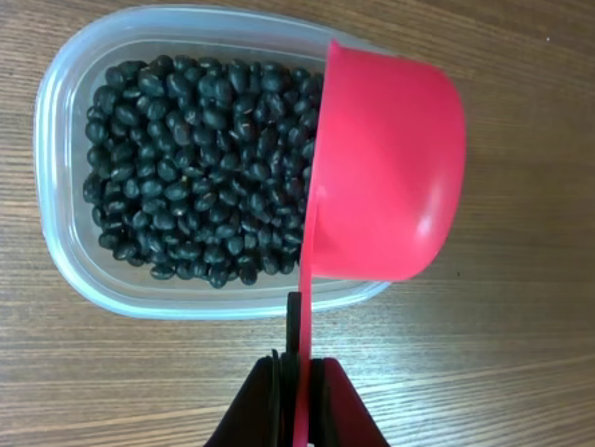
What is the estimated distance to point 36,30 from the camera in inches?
7.76

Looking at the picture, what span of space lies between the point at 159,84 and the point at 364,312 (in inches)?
7.91

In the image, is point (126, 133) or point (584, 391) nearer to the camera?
point (126, 133)

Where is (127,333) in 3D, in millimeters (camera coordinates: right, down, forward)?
(-97, 63, 249)

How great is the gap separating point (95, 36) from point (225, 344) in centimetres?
18.9

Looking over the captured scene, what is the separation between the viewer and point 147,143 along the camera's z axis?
181 mm

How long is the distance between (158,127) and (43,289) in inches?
4.59

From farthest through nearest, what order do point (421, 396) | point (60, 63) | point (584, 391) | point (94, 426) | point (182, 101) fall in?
point (584, 391) > point (421, 396) > point (94, 426) > point (182, 101) > point (60, 63)

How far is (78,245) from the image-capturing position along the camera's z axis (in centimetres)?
16.4

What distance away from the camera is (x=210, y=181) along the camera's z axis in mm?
191

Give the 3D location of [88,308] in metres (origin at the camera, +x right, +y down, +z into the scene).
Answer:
(-0.115, 0.047, 0.238)

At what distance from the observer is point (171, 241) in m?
0.186

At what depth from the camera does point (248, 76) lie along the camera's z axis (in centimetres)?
18.4

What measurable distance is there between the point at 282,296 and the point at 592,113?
0.944 ft

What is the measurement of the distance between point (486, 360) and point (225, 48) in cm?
31.7

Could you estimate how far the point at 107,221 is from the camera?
182 millimetres

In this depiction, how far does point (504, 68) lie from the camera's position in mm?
287

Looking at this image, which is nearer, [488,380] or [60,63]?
[60,63]

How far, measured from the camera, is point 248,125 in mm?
185

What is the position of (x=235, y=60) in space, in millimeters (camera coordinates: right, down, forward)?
(-26, -68, 182)

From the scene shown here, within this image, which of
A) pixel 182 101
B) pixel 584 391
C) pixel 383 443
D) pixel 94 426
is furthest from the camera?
pixel 584 391

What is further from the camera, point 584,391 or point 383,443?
point 584,391

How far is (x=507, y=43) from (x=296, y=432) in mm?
291
